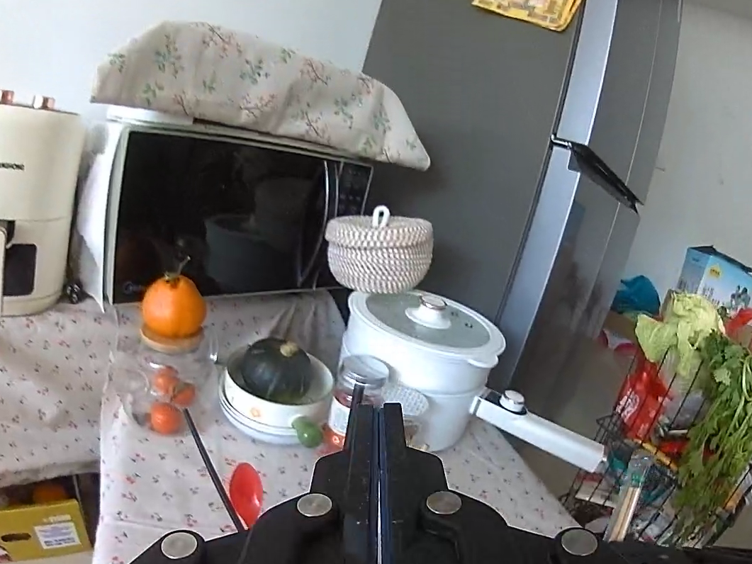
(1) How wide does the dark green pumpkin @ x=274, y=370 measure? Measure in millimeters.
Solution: 98
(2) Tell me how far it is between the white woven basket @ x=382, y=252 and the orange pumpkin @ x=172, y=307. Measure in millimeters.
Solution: 301
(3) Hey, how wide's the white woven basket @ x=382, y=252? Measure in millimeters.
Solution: 162
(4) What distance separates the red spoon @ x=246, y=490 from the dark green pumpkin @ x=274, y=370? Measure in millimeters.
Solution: 269
